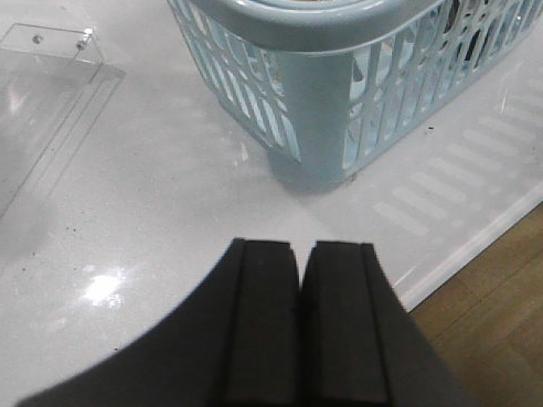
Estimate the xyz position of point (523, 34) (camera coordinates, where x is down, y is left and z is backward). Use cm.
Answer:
(-13.9, -20.9, -43.0)

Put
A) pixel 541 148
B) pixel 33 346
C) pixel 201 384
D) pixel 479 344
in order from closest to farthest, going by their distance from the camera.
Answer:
pixel 201 384 < pixel 33 346 < pixel 541 148 < pixel 479 344

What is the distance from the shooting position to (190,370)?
7.5 cm

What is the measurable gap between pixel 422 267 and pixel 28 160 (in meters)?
0.315

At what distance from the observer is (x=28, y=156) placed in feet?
1.471

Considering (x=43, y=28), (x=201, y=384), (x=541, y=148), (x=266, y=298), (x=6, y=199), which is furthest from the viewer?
(x=43, y=28)

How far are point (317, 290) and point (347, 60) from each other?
19.3 cm

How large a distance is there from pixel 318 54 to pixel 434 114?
217mm

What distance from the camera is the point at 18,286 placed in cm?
38.7

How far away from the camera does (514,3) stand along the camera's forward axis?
14.44 inches

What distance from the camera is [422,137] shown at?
16.16 inches

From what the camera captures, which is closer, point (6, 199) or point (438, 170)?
point (438, 170)

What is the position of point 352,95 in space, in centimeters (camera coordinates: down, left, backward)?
(-6.5, -4.9, -31.8)

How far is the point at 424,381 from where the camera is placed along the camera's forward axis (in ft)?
0.244

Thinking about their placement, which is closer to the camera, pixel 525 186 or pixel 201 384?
pixel 201 384

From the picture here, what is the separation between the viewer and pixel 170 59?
48.8cm

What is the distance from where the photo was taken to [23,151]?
451 mm

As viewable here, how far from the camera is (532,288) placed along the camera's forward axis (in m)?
1.148

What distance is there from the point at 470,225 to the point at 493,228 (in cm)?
1.5

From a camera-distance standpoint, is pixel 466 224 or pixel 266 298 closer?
pixel 266 298

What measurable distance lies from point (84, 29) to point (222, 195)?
24.9cm

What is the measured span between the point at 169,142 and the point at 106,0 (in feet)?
0.684

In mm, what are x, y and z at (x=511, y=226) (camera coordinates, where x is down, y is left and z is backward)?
(16, -165, -367)
